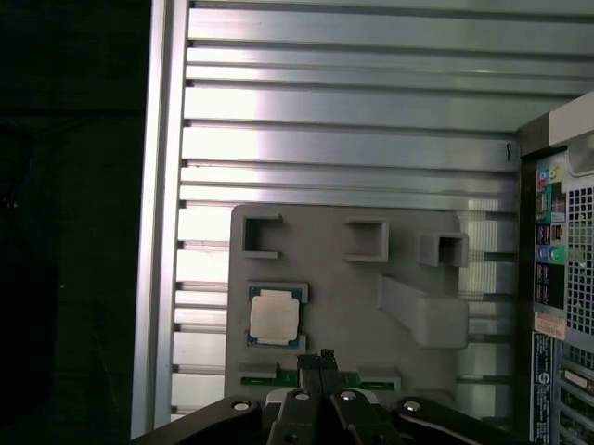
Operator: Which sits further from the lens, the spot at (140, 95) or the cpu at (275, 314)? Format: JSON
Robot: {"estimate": "spot at (140, 95)"}
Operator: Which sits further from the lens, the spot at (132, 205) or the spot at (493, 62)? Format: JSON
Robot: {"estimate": "spot at (132, 205)"}
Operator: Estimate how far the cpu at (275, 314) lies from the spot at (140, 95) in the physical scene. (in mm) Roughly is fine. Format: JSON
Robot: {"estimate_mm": 1117}
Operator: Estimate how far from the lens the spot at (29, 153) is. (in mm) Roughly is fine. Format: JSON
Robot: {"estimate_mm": 1125}
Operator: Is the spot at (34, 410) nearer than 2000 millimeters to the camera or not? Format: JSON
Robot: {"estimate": true}
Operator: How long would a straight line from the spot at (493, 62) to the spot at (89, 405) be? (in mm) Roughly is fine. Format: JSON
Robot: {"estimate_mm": 1404}
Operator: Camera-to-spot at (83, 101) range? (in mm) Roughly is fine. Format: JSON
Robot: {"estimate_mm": 1203}
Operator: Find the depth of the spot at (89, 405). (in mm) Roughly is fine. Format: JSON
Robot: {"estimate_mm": 1181}
